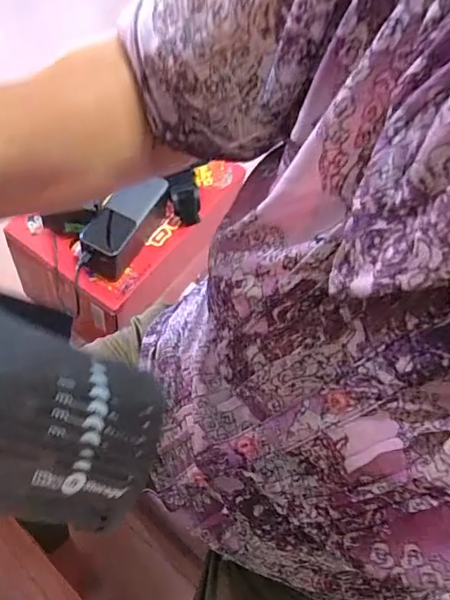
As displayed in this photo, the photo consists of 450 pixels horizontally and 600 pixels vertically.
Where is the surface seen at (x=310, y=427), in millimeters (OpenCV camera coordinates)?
(43, 74, 246)

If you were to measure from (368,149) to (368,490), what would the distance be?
14.9 cm

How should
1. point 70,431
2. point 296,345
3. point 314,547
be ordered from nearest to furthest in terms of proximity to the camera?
point 70,431
point 296,345
point 314,547

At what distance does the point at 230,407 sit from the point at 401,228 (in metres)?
0.149

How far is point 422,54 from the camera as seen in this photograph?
19.9 centimetres

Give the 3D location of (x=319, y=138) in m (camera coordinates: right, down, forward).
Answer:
(0.031, -0.055, 0.230)

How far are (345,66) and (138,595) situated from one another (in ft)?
2.395

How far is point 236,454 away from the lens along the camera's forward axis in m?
0.288

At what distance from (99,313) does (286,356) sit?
1.282 feet

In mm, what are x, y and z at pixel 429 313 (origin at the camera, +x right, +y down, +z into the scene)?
(74, 14, 204)

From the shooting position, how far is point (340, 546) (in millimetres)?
248

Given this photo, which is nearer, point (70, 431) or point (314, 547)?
point (70, 431)

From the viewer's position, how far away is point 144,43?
0.294m

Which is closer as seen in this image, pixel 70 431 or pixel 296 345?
pixel 70 431

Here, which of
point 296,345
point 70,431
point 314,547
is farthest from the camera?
point 314,547

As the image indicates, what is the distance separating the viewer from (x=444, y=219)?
187mm

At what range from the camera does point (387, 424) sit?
0.227m

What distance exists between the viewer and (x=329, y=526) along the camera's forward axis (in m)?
0.254

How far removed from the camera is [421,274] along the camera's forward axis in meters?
0.189

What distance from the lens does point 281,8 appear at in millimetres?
247

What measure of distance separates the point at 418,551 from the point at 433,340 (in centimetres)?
10.1

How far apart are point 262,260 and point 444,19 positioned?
4.10 inches
